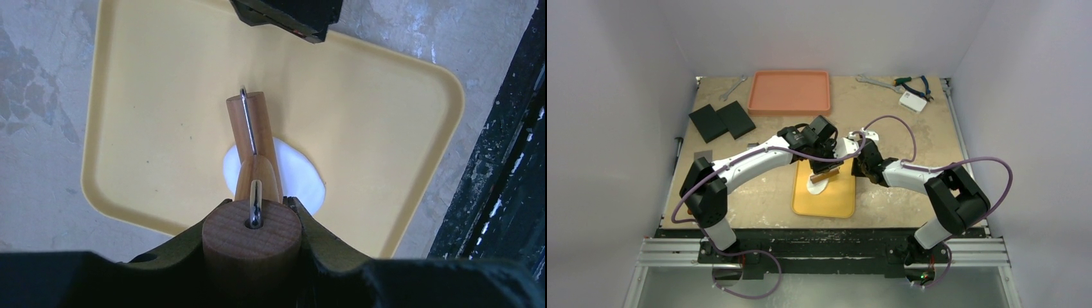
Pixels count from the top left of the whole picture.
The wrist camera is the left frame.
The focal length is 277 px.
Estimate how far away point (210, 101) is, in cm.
24.5
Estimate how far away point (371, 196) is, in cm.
26.1
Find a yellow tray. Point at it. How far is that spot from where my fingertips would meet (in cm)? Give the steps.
Where the fingertips would meet: pixel (261, 201), depth ≈ 14.8 cm
Yellow tray: pixel (161, 77), depth ≈ 24.2 cm
Forward = object depth - fingertip depth = 24.2 - 14.8 = 9.4 cm
Right of the fingertips ≈ -9.4 cm
Down from the fingertips ≈ -9.4 cm
Distance = sqrt(forward^2 + right^2 + down^2) = sqrt(9.4^2 + (-9.4)^2 + (-9.4)^2) = 16.3 cm
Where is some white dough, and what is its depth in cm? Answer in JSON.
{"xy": [302, 175], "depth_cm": 25.0}
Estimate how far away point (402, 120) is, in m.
0.241
